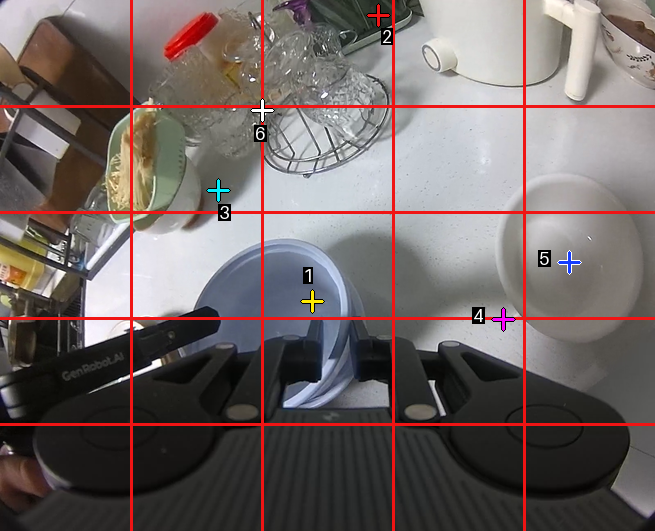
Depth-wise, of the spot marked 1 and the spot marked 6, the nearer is the spot marked 1.
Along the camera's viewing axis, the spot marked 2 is 33.2 cm out.
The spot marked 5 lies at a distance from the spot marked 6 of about 37.5 cm.
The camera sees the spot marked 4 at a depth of 19.8 cm.
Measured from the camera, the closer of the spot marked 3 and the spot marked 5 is the spot marked 5.
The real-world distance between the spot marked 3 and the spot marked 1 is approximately 25.3 cm.
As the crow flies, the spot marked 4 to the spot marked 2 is 41.6 cm.
